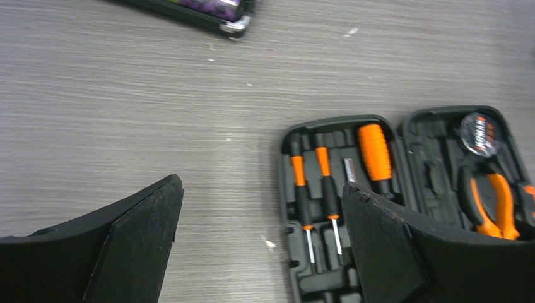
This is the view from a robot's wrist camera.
- the pliers left-right offset from the jaws (m; positive means right): +0.275
- the pliers depth along approach from fingertips (m): 0.049
